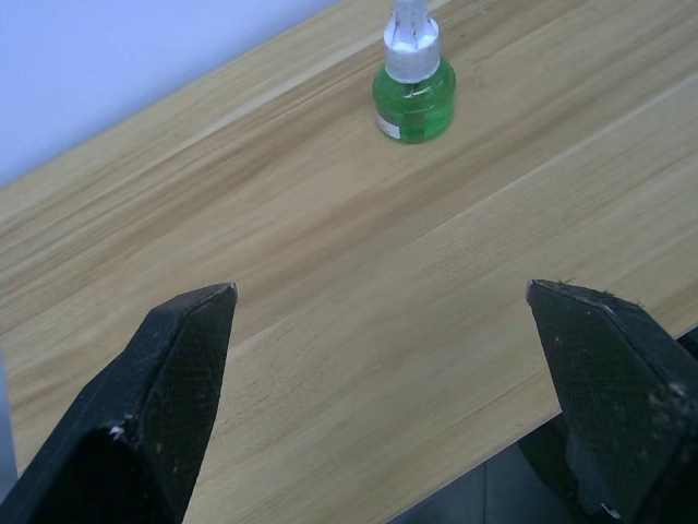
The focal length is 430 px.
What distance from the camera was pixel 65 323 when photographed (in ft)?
0.89

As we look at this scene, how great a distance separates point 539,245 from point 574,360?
157 mm

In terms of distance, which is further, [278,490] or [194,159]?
[194,159]

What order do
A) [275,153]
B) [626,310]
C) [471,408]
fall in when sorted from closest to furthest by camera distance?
[626,310], [471,408], [275,153]

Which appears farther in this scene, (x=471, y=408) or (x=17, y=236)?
(x=17, y=236)

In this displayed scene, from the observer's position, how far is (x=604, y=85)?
0.26 metres

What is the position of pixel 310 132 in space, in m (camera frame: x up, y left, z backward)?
(0.087, 0.027, -0.291)

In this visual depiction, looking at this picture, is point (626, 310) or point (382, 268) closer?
point (626, 310)

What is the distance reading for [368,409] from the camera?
0.714 feet

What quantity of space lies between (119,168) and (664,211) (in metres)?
0.35

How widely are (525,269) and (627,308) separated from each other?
156 millimetres

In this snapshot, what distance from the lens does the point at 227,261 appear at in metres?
0.26

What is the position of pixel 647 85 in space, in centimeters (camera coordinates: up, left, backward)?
(10.4, -17.7, -25.1)

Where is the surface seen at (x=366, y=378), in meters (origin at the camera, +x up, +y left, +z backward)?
(-0.061, -0.009, -0.223)

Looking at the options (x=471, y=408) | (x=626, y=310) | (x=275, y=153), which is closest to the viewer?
(x=626, y=310)

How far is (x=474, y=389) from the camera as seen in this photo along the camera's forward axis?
21.1cm

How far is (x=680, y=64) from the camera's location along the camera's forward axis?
25.3 centimetres

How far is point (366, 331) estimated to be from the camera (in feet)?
0.76

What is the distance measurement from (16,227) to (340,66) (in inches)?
10.37

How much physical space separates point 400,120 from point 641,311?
0.20m

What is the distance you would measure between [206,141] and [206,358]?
0.853 feet

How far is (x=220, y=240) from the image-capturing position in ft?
0.89

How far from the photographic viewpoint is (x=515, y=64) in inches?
10.91
